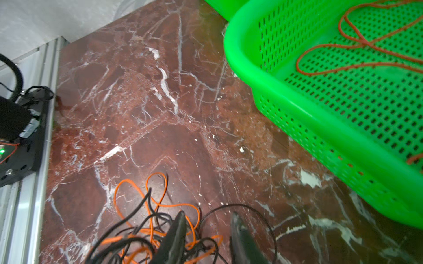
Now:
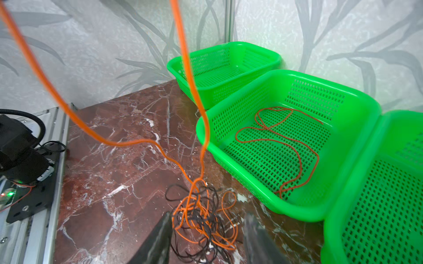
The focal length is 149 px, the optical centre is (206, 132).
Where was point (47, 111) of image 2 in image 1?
[37, 49]
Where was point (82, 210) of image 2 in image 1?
[71, 178]
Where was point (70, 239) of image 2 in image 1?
[58, 214]
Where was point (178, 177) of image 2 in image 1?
[195, 136]
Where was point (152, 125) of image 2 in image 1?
[157, 57]
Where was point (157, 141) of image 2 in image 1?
[164, 81]
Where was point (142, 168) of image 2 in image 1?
[143, 122]
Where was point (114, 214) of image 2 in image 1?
[108, 187]
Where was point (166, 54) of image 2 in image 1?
out of view
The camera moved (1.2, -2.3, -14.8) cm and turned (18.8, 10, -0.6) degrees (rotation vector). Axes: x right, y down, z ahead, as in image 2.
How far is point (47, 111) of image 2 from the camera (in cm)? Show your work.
Match in image 1: (37, 49)
Lens distortion: small, but non-square pixels can throw off triangulation
Estimated depth: about 55.4 cm
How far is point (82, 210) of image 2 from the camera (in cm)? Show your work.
Match in image 1: (71, 178)
Lens distortion: small, but non-square pixels can throw off triangulation
Estimated depth: about 30.6 cm
